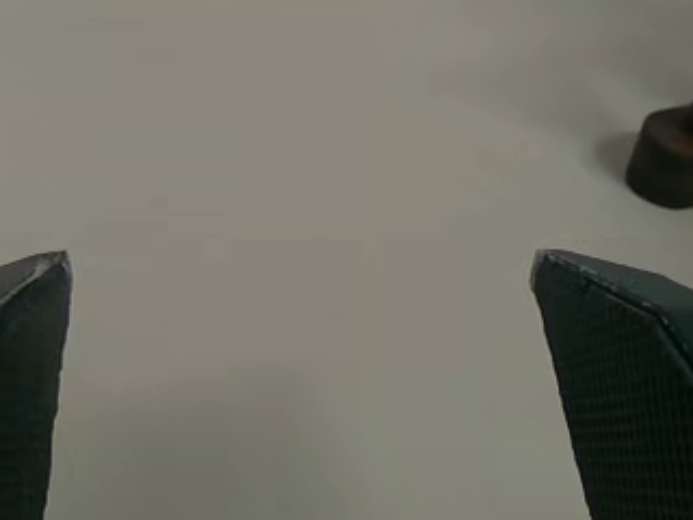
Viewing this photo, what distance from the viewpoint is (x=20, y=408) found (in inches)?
3.15

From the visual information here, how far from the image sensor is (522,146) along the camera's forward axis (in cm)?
26.2

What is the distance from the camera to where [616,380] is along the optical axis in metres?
0.088

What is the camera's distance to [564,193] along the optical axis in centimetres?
24.9

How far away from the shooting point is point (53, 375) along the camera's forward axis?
0.093 meters

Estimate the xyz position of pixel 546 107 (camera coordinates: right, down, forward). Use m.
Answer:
(0.062, -0.048, 0.276)

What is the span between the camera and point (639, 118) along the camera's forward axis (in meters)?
0.276

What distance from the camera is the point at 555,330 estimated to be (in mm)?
104

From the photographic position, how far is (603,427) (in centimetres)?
9.2

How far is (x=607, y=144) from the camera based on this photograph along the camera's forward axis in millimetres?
267
